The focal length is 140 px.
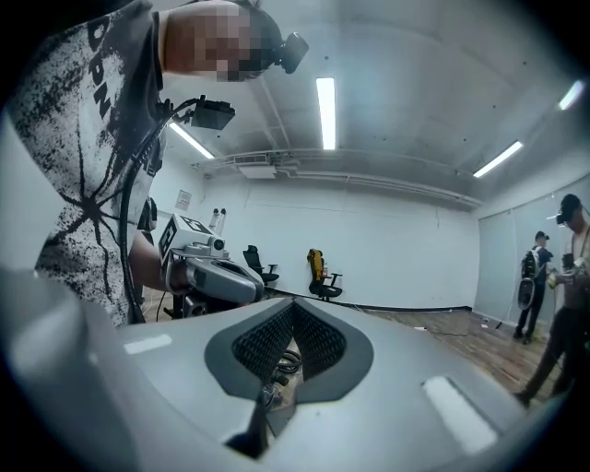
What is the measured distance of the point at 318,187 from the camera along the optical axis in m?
3.583

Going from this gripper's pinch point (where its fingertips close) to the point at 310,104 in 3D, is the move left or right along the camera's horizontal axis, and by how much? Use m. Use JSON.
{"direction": "right", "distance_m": 0.241}

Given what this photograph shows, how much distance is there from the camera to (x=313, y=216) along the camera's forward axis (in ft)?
11.303

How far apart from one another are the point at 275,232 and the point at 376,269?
2592mm

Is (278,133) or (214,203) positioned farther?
(214,203)

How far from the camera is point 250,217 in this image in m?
3.847

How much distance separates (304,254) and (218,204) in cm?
330.6

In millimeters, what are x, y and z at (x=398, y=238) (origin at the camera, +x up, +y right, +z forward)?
(-149, 2423, 2865)

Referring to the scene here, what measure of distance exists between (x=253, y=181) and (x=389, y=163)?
12.442ft

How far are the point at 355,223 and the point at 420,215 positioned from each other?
181.8 cm

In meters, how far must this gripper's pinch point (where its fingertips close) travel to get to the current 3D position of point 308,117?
2.967

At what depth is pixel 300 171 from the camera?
3.335 meters

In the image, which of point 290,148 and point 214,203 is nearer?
point 290,148

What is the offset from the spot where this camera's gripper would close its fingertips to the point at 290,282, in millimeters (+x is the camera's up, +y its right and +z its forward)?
(-1135, -124, 3044)

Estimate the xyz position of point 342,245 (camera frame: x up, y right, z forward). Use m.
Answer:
(-0.316, 1.065, 3.119)

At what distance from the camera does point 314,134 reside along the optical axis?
2.469m

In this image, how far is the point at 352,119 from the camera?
198.4 cm

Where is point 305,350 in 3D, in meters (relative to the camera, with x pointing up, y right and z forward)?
(-0.082, 0.006, 0.079)

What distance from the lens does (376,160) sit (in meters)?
2.767

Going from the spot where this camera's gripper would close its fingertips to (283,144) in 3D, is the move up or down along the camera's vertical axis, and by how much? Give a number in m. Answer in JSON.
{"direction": "up", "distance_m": 2.036}

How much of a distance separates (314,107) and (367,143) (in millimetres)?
1285

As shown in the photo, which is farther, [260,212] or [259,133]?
[260,212]

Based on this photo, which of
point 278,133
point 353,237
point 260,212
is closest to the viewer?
point 278,133

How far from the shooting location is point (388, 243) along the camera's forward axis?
289.1 cm

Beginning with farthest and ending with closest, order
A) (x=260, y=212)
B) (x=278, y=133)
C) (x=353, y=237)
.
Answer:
(x=260, y=212), (x=353, y=237), (x=278, y=133)

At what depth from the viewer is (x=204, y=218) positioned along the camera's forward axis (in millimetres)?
4249

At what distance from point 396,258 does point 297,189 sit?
9.976 ft
